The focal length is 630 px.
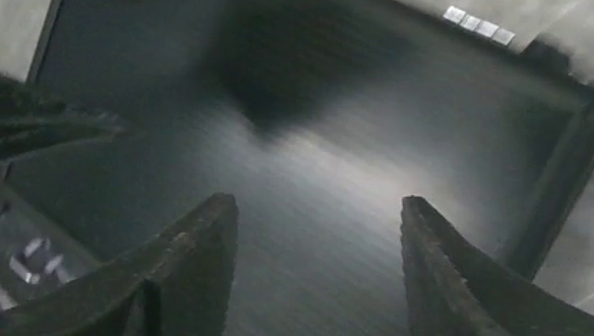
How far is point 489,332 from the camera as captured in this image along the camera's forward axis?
0.067 meters

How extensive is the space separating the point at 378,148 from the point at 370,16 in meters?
0.057

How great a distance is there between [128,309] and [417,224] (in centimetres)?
5.8

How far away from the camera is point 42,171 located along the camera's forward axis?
37.7 centimetres

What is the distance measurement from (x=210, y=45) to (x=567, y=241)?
0.645ft

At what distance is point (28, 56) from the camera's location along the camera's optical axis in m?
0.471

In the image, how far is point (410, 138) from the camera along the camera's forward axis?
259 millimetres

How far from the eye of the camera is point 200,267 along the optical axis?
0.385ft

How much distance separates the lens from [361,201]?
0.273m

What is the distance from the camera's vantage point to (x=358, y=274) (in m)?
0.278

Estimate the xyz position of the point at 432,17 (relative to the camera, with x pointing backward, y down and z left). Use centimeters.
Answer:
(-25.3, -6.3, -5.6)

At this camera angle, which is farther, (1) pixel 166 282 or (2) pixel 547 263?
(2) pixel 547 263

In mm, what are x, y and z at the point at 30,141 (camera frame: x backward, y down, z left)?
(-229, -10, 95)

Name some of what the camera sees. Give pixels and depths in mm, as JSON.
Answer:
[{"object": "case", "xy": [322, 115], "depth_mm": 279}]

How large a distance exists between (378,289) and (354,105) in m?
0.081

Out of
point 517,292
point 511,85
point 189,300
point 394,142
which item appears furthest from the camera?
point 394,142

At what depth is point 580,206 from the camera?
0.287 metres

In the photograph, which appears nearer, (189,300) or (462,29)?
(189,300)
